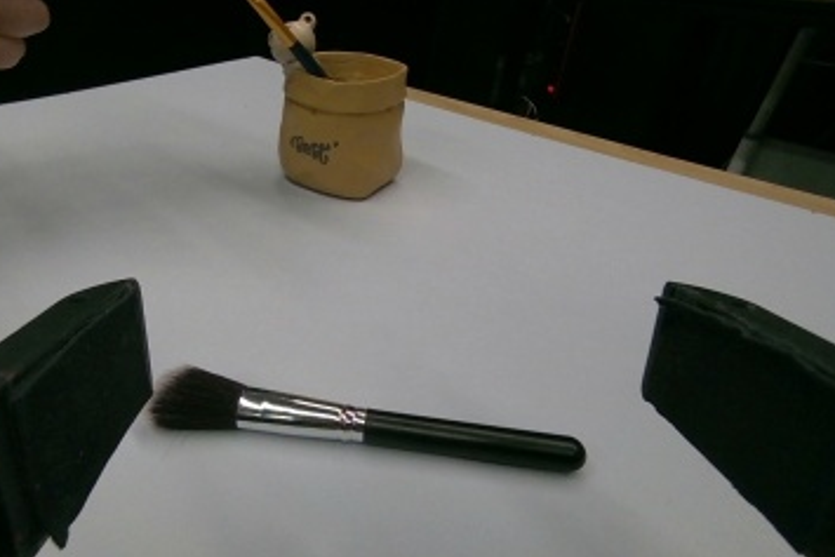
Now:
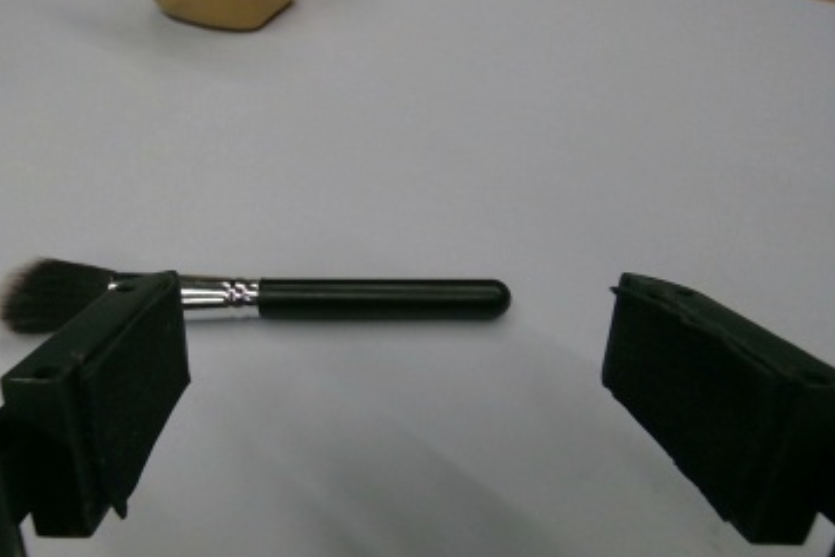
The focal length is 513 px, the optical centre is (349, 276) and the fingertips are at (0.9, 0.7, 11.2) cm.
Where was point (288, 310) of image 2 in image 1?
[388, 439]
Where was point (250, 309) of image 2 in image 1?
[355, 434]
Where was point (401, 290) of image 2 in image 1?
[488, 434]
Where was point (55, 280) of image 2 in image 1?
[198, 385]
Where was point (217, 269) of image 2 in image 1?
[331, 395]
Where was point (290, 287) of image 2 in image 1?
[392, 420]
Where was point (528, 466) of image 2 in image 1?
out of view
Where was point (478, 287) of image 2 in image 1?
[557, 442]
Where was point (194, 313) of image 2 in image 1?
[307, 431]
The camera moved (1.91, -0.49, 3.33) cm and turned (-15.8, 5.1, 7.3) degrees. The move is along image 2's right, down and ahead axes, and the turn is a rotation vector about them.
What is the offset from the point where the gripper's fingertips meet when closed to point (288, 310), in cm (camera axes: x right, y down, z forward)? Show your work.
Same point in image 1: (388, 439)
Lens distortion: small
Corrected for the turn = (388, 439) rotated by (15.8, -5.1, -7.3) degrees = (352, 289)
Shift in x = 352 - 288 = 64 px
Pixels from centre = 352 - 349 = 3 px
Depth = (focal length * move right - pixels from centre * move ahead) / shift = (513 * 1.91 - 3 * 3.33) / 64 = (979.83 - 9.99) / 64 = 969.84 / 64 = 15.2 cm
Right of the camera = (x - centre x) * depth / focal length = (288 - 349) * 15.2 / 513 = -1.8 cm
Down from the camera = (y - centre y) * depth / focal length = (310 - 276) * 15.2 / 513 = 1.0 cm
From the fingertips = (right, down, depth) - fingertips = (-1.8, 1.0, 15.2) - (0.9, 0.7, 11.2) = (-2.7, 0.3, 4.0) cm
Between the fingers? no
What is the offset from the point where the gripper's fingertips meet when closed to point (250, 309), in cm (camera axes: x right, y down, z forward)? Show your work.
Same point in image 1: (355, 434)
Lens distortion: small
Corrected for the turn = (355, 434) rotated by (15.8, -5.1, -7.3) degrees = (320, 289)
Shift in x = 320 - 250 = 70 px
Pixels from centre = 320 - 349 = -29 px
Depth = (focal length * move right - pixels from centre * move ahead) / shift = (513 * 1.91 - (-29) * 3.33) / 70 = (979.83 - (-96.57)) / 70 = 1076.4 / 70 = 15.4 cm
Right of the camera = (x - centre x) * depth / focal length = (250 - 349) * 15.4 / 513 = -3.0 cm
Down from the camera = (y - centre y) * depth / focal length = (309 - 276) * 15.4 / 513 = 1.0 cm
From the fingertips = (right, down, depth) - fingertips = (-3.0, 1.0, 15.4) - (0.9, 0.7, 11.2) = (-3.9, 0.3, 4.2) cm
Between the fingers? no
